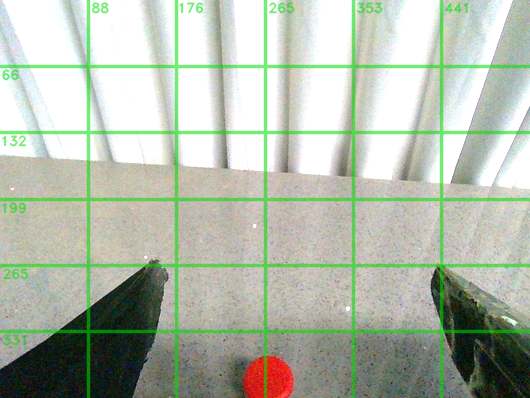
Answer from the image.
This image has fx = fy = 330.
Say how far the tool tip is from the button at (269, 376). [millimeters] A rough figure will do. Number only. 181
